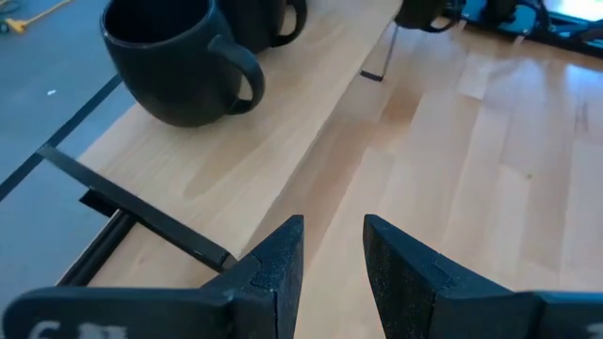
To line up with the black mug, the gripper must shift left.
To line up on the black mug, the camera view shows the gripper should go up.
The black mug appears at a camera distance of 218 mm.
